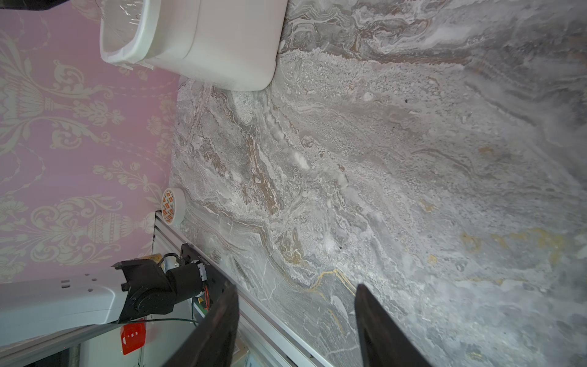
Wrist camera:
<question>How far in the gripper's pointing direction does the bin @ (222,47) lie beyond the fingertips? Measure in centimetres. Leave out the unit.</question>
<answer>23.2</answer>
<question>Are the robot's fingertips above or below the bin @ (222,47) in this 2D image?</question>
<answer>below</answer>
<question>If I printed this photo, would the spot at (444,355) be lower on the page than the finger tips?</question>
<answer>yes</answer>
